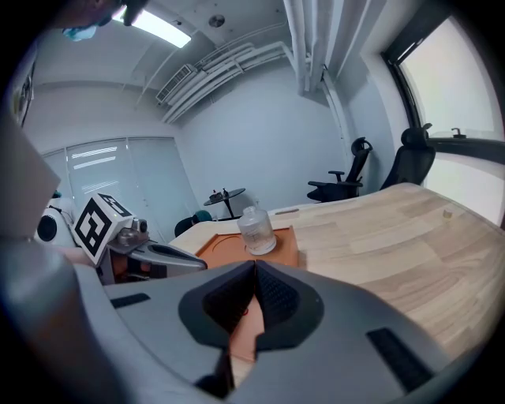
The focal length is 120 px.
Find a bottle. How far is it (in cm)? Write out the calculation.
Position in the image: (256, 229)
Edge pixels: (242, 235), (271, 225)
Apparent span = sqrt((271 - 242)^2 + (235 - 225)^2) = 31 px
Actual span: about 6.2 cm
Depth = focal length * actual span / apparent span = 120 * 6.2 / 31 = 24.0 cm
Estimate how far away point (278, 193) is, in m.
2.190
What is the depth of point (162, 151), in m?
1.978
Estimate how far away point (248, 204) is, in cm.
247.2
